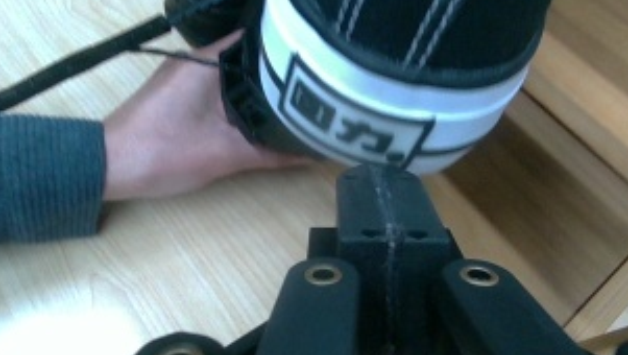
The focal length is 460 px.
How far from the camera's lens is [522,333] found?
58 mm

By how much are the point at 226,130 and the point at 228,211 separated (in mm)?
78

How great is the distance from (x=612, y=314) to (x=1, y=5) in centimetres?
54.4

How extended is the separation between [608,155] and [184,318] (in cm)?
24.4

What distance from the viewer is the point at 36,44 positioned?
1.252 feet

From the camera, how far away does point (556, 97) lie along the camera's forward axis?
155mm

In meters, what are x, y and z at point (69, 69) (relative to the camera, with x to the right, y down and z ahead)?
(-0.136, -0.060, 0.258)

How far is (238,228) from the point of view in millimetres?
319

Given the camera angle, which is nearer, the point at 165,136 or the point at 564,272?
the point at 165,136

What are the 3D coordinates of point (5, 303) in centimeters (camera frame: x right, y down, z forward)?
(-18.7, 7.7, 27.8)

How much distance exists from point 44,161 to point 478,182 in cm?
29.5

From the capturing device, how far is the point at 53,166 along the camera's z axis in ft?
0.805

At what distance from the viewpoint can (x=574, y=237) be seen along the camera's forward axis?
33.7cm

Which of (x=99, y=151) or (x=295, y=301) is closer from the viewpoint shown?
(x=295, y=301)

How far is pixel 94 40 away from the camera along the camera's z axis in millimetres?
391

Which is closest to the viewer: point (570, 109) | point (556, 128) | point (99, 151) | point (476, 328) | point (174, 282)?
point (476, 328)

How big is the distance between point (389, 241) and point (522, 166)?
12.93 inches

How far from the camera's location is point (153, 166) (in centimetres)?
26.4

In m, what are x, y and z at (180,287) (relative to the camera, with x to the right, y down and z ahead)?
(-0.086, 0.071, 0.294)

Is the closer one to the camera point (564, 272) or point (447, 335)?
point (447, 335)

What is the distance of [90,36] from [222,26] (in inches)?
4.77

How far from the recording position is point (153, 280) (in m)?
0.294

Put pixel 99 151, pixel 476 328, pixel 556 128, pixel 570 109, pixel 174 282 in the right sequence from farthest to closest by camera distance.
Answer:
pixel 556 128, pixel 174 282, pixel 99 151, pixel 570 109, pixel 476 328
